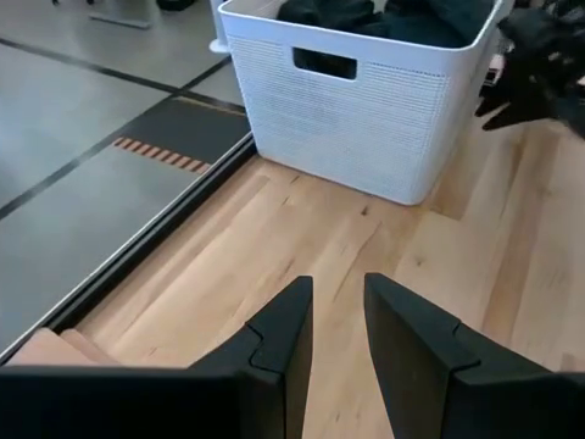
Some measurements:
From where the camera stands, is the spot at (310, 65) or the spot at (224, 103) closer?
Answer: The spot at (310, 65).
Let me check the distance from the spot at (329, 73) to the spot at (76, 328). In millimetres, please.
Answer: 407 mm.
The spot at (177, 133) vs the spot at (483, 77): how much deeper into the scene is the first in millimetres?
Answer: 1732 mm.
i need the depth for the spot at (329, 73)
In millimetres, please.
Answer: 464 mm.
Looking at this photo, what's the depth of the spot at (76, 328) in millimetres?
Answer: 436 mm.
